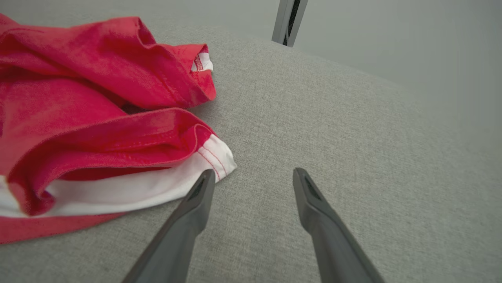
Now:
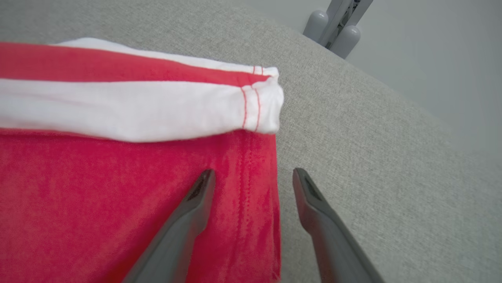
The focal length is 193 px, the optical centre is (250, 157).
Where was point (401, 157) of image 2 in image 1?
[312, 65]
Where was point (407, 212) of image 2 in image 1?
[319, 81]
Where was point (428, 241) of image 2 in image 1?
[334, 90]
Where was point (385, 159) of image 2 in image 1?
[303, 65]
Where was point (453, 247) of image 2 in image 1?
[350, 94]
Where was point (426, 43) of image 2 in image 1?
[331, 44]
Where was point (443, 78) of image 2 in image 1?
[351, 66]
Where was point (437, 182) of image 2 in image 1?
[335, 73]
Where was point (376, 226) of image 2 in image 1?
[302, 84]
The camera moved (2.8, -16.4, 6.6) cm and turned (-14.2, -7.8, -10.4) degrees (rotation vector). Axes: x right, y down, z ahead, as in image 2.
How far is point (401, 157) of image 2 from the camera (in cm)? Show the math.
Same point in image 1: (312, 65)
Lens distortion: small
With the camera's turn undone = (312, 65) rotated by (14.2, 7.8, 10.4) degrees = (381, 7)
Parallax in y = 7 − 157 = -150 px
Pixels from centre = 7 − 157 = -150 px
Depth = (focal length × move down − pixels from centre × move ahead) / parallax = (193 × (-16.4) − (-150) × 6.6) / (-150) = (-3165.2 − (-990)) / (-150) = -2175.2 / (-150) = 14.5 cm
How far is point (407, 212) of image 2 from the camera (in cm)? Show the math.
Same point in image 1: (319, 81)
Lens distortion: small
With the camera's turn undone = (319, 81) rotated by (14.2, 7.8, 10.4) degrees = (384, 31)
Parallax in y = 31 − 212 = -181 px
Pixels from centre = 31 − 157 = -126 px
Depth = (focal length × move down − pixels from centre × move ahead) / parallax = (193 × (-16.4) − (-126) × 6.6) / (-181) = (-3165.2 − (-831.6)) / (-181) = -2333.6 / (-181) = 12.9 cm
